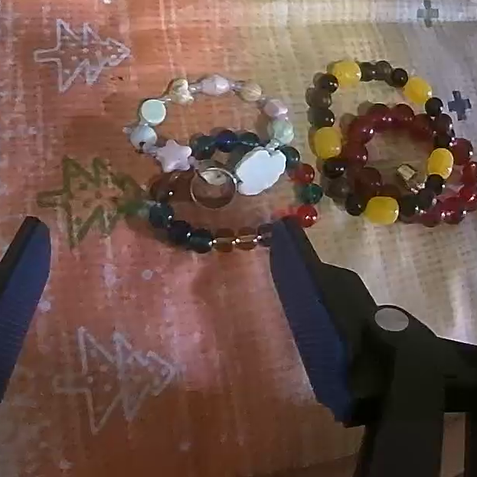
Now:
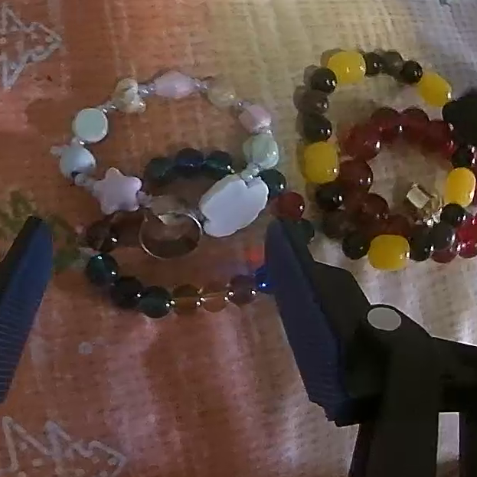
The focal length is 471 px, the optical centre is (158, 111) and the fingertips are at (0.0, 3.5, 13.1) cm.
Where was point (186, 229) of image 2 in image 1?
[225, 189]
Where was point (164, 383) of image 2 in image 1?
[207, 307]
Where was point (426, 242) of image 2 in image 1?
[413, 204]
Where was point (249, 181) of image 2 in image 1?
[271, 151]
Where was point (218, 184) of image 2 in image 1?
[248, 154]
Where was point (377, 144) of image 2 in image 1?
[371, 131]
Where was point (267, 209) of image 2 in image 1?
[285, 174]
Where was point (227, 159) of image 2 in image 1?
[255, 138]
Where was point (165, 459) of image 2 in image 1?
[206, 375]
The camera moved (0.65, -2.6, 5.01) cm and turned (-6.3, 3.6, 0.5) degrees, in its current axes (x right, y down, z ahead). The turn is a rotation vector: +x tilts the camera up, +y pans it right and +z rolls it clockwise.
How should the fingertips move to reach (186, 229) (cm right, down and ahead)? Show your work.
In image 1: (225, 189)
Lens distortion: small
Corrected for the turn = (225, 189) rotated by (6.3, -3.6, -0.5) degrees = (195, 136)
Disparity in y = 136 − 229 = -93 px
Pixels from centre = 136 − 111 = 25 px
Depth = (focal length × move down − pixels from centre × move ahead) ÷ disparity = (471 × (-2.6) − 25 × 5.01) ÷ (-93) = (-1224.6 − 125.25) ÷ (-93) = -1349.85 ÷ (-93) = 14.5 cm
Right of the camera = (x − centre x) × depth ÷ focal length = (186 − 158) × 14.5 ÷ 471 = 0.9 cm
Down from the camera = (y − centre y) × depth ÷ focal length = (229 − 111) × 14.5 ÷ 471 = 3.6 cm
Offset = (right, down, depth) − fingertips = (0.9, 3.6, 14.5) − (0.0, 3.5, 13.1) = (0.9, 0.1, 1.4) cm
Between the fingers? maybe
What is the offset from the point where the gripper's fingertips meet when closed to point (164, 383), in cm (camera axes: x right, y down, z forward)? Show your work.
In image 1: (207, 307)
Lens distortion: too large to triangulate
Estimated depth ≈ 12.2 cm
Right of the camera ≈ 0.2 cm
Down from the camera ≈ 8.0 cm
Offset = (right, down, depth) − fingertips = (0.2, 8.0, 12.2) − (0.0, 3.5, 13.1) = (0.2, 4.5, -0.9) cm
Between the fingers? no
